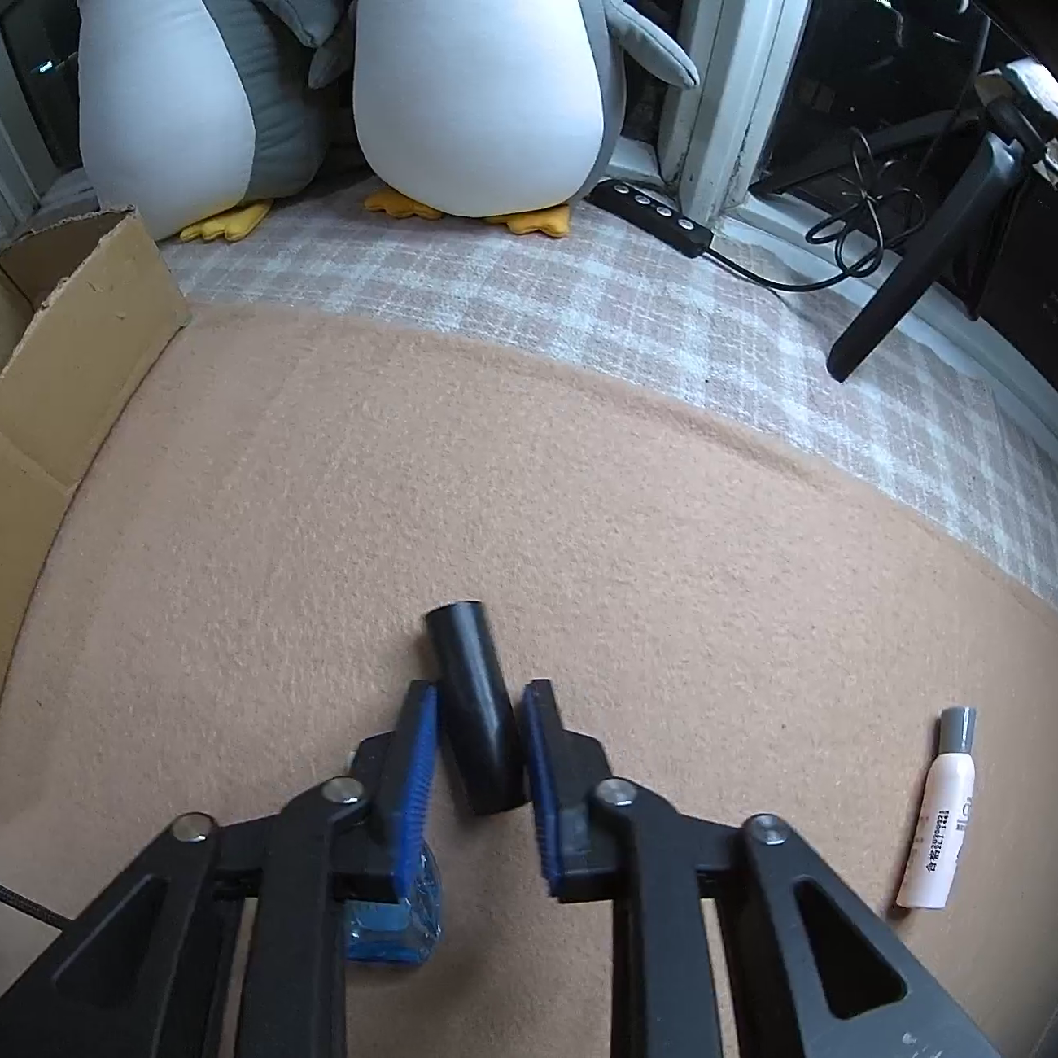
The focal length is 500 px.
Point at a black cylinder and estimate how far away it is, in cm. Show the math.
Pixel: (478, 721)
Endpoints: (445, 606), (503, 811)
Span in the image = sqrt((503 - 445)**2 + (811 - 606)**2) = 213 px
Physical span ~ 5.2 cm
Distance from the camera = focal length * physical span / span in the image = 500 * 5.2 / 213 = 12.2 cm
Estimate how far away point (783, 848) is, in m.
0.059
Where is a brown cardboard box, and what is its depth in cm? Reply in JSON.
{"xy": [107, 284], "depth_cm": 12.6}
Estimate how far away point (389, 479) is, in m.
0.152
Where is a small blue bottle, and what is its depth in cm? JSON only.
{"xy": [401, 934], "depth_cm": 9.7}
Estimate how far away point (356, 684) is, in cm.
13.1
